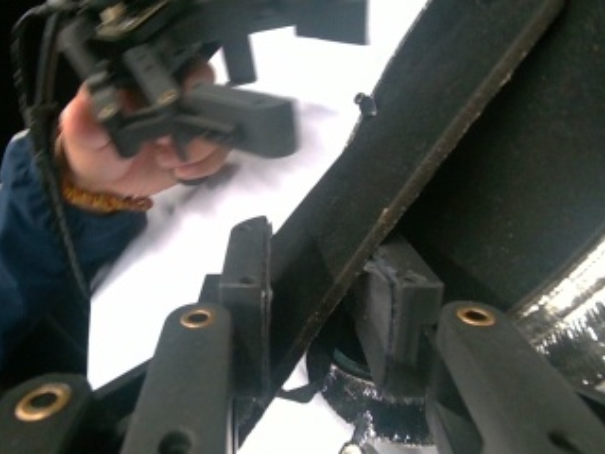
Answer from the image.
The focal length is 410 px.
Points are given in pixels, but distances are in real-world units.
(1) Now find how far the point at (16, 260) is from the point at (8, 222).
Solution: Roughly 30 mm in a straight line.
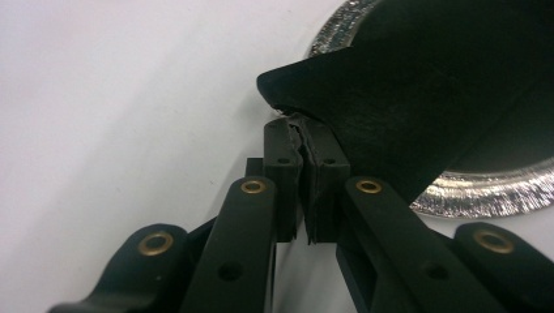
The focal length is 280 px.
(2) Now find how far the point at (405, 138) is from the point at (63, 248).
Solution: Roughly 128 mm in a straight line.
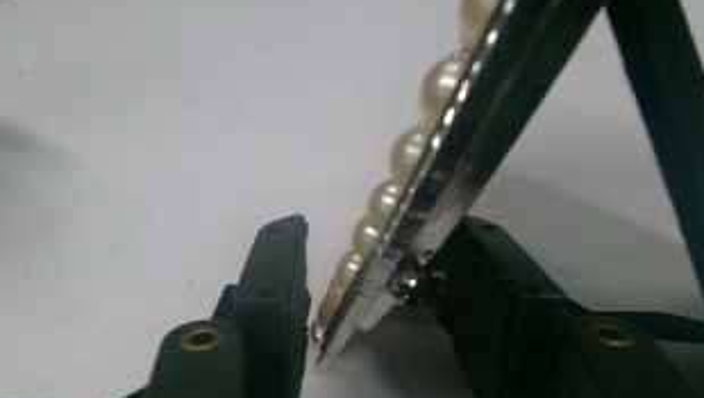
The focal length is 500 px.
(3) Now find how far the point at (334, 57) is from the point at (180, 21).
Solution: Roughly 126 mm in a straight line.
